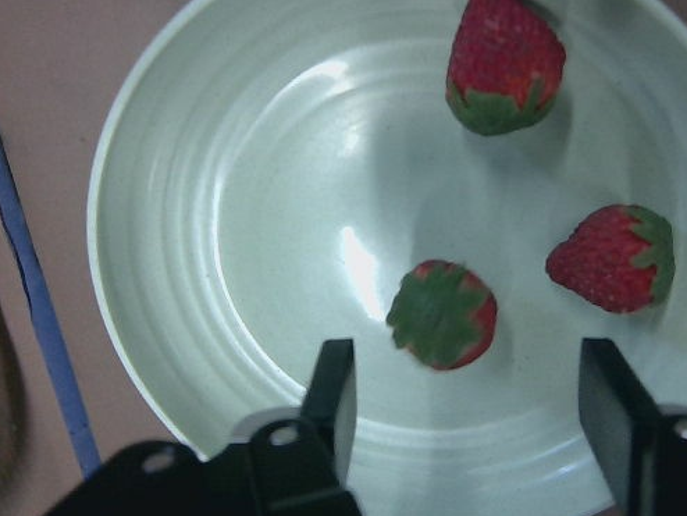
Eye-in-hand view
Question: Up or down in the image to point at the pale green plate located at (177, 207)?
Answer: up

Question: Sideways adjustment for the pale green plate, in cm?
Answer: left: 8.6 centimetres

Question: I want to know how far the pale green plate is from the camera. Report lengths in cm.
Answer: 19.5 centimetres

